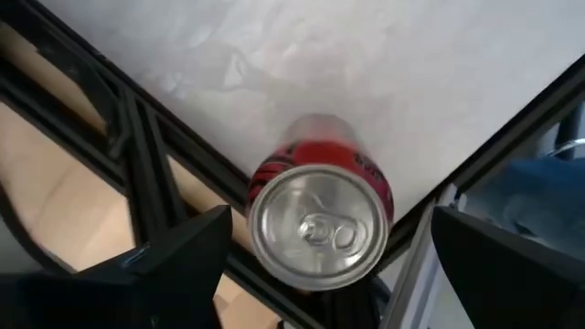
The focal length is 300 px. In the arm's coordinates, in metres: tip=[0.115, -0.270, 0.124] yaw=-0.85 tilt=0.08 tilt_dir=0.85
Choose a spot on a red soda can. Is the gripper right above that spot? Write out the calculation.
Red soda can: pixel (321, 220)
Going straight down, the gripper lands at: (320, 206)
Offset right in the image ≈ 0.000 m
Offset up in the image ≈ -0.006 m
Image right, in the arm's axes = (cos(yaw), sin(yaw)) = (cos(-0.85), sin(-0.85)) = (0.660, -0.751)
Image up, in the arm's axes = (-sin(yaw), cos(yaw)) = (0.751, 0.660)
Move = offset right × image right + offset up × image up = 0.000 × (0.660, -0.751) + (-0.006) × (0.751, 0.660) = (-0.005, -0.004) m
Goal = tip + move = (0.115, -0.270) + (-0.005, -0.004) = (0.110, -0.274) m
Distance to move = √((-0.005)² + (-0.004)²) = 0.006 m
Lined up (within 0.02 m)? 0.006 < 0.02, so yes
